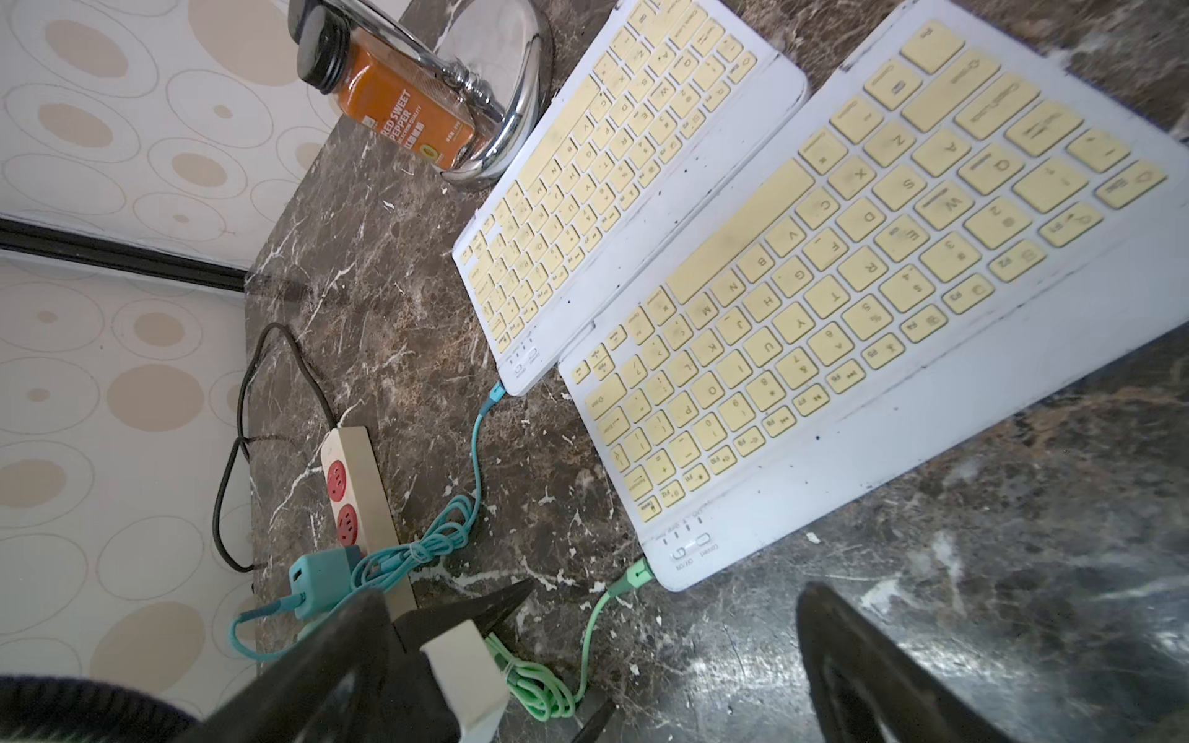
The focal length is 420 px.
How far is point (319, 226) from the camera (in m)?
0.558
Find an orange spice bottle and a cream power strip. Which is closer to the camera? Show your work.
Orange spice bottle: at (386, 91), depth ≈ 27.0 cm
Cream power strip: at (348, 460), depth ≈ 40.5 cm
Compare the depths: 27.0 < 40.5
Closer to the camera: orange spice bottle
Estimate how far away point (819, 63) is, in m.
0.200
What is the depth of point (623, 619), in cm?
24.2
